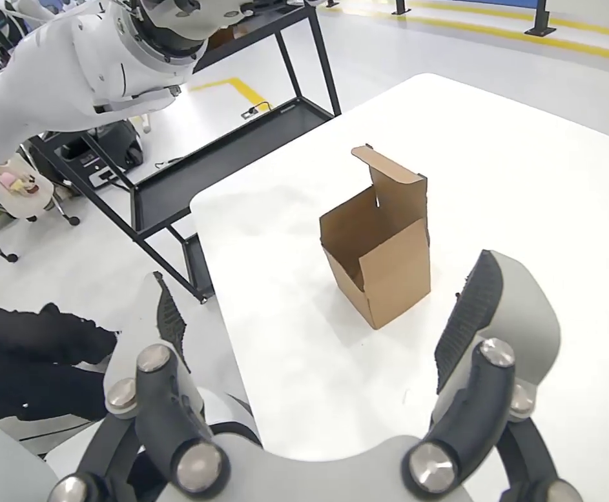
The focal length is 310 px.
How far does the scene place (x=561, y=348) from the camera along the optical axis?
0.888 ft

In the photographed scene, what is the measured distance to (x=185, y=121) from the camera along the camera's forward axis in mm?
2490

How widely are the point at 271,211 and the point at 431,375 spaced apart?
0.350 metres

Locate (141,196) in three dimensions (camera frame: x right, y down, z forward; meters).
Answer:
(-0.550, -0.176, 1.085)

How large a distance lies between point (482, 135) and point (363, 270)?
14.87 inches

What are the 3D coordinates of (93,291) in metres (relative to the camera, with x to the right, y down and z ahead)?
(-0.963, 0.192, 1.491)

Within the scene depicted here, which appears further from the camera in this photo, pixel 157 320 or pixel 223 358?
pixel 223 358

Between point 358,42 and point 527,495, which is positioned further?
point 358,42

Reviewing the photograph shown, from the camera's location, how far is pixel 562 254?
0.321m

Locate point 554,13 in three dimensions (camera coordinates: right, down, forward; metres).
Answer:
(1.655, -1.582, 1.769)

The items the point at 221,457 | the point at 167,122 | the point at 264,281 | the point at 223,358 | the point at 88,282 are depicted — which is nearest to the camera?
the point at 221,457

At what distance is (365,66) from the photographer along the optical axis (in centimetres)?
232.2

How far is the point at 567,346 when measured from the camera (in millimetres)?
270

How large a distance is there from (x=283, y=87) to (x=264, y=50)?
1145 millimetres

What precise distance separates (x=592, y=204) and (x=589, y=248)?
0.237ft

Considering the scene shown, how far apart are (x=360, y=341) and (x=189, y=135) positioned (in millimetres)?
2328

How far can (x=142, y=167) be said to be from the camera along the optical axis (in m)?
2.178

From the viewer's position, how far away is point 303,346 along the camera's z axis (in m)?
0.363

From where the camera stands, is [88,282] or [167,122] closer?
[88,282]

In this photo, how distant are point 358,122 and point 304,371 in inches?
19.30

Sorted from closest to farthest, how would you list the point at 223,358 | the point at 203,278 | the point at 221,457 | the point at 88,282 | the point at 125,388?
the point at 221,457, the point at 125,388, the point at 223,358, the point at 203,278, the point at 88,282

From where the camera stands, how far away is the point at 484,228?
1.231 feet

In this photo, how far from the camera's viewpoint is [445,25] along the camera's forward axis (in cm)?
240.0
